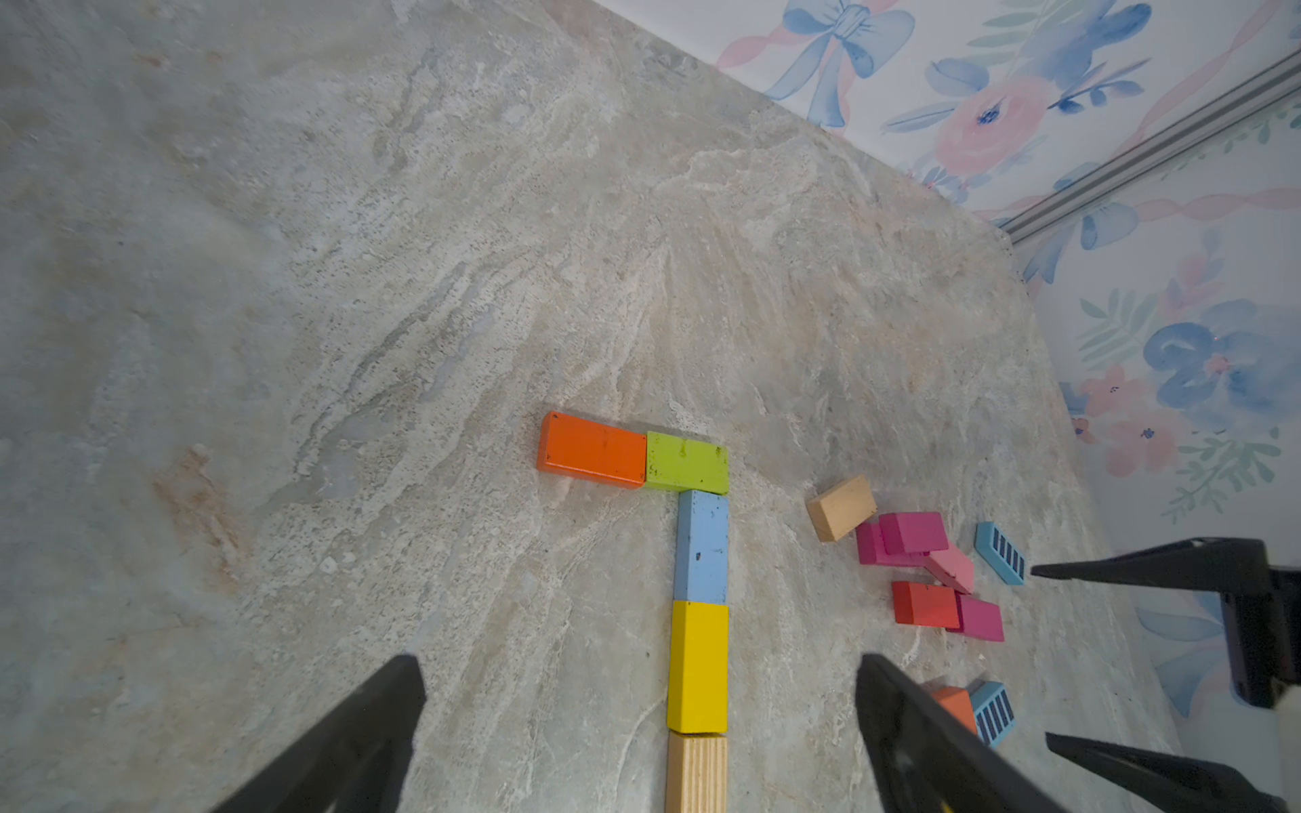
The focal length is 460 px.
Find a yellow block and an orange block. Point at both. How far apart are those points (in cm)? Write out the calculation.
Yellow block: at (698, 650), depth: about 25.2 cm
Orange block: at (585, 450), depth: about 25.3 cm
Offset across the image: about 12.1 cm
Depth offset = 25.3 - 25.2 = 0.1 cm
Distance = sqrt(offset across the image^2 + depth offset^2) = sqrt(12.1^2 + 0.1^2) = 12.1 cm
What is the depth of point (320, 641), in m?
0.19
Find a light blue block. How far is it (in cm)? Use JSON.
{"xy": [702, 509], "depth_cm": 27.9}
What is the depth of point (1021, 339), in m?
0.64
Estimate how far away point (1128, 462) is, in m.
0.64
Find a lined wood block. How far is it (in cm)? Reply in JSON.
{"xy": [842, 509], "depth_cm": 34.0}
